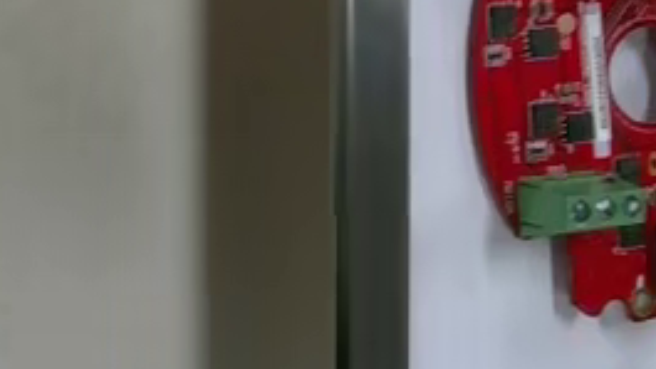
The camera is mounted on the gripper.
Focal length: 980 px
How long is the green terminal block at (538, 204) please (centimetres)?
approx. 2.3 cm

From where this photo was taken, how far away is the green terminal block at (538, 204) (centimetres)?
approx. 17.1 cm

